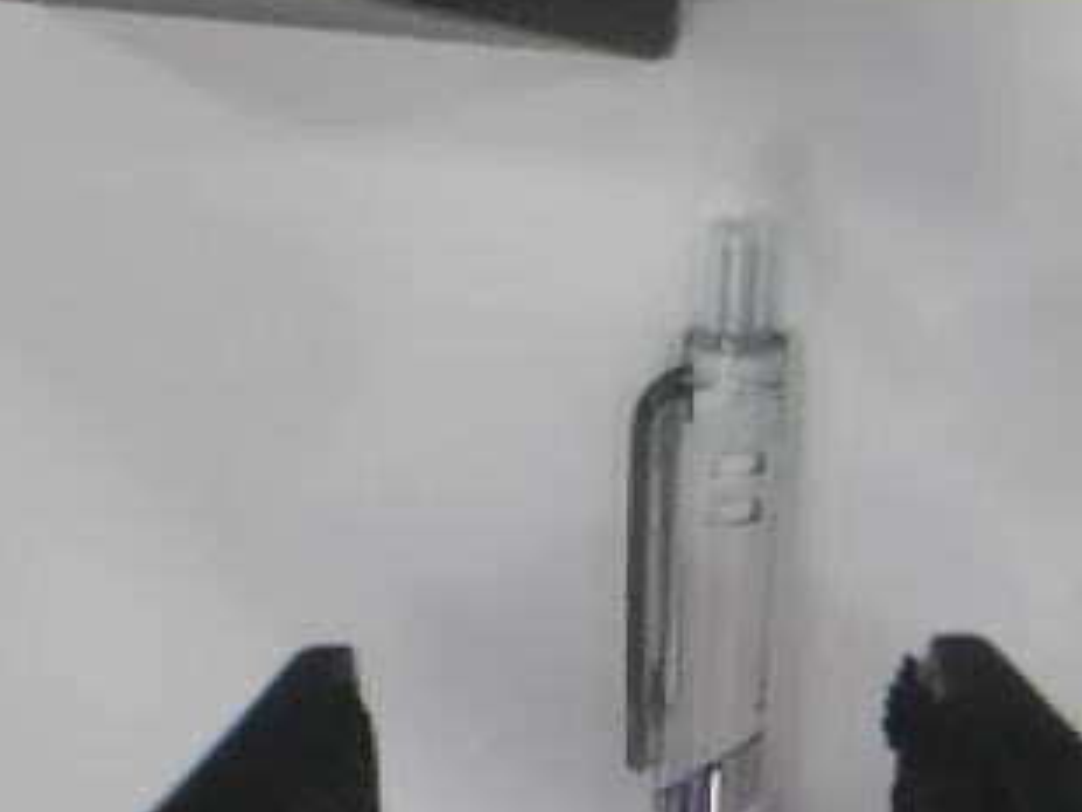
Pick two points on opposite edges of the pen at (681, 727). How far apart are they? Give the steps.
Real size: about 1.4 cm
Edge pixels: (628, 725), (761, 730)
Apparent size = sqrt((761 - 628)^2 + (730 - 725)^2) = 133 px
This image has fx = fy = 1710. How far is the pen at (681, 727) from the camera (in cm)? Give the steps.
Distance from the camera = focal length * real size / apparent size = 1710 * 1.4 / 133 = 18.0 cm
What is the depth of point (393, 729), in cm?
18.9
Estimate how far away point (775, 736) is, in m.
0.183
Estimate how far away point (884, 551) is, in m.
0.179
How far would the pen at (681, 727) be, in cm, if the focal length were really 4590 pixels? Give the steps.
Distance from the camera = focal length * real size / apparent size = 4590 * 1.4 / 133 = 48.3 cm
